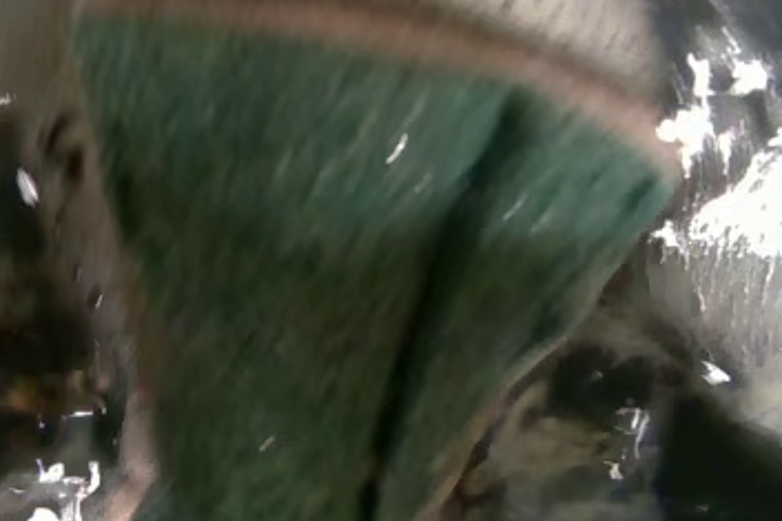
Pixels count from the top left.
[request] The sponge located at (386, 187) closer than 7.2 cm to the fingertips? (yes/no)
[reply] yes
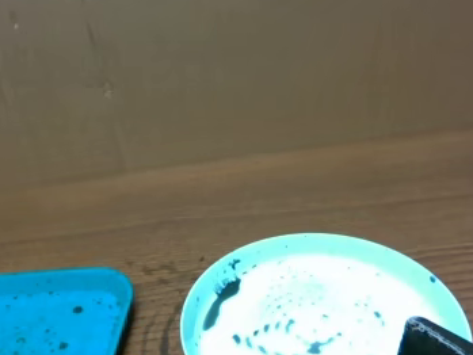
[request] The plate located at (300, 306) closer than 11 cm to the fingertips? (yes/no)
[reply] no
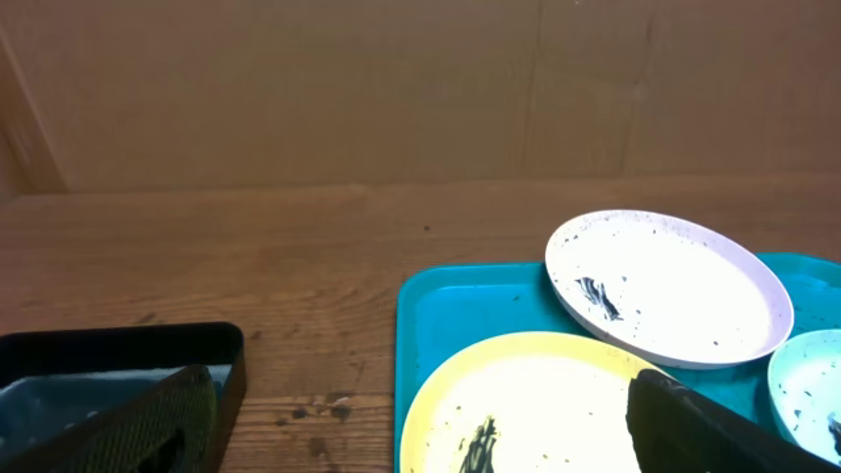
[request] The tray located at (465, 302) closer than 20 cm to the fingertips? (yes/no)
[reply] no
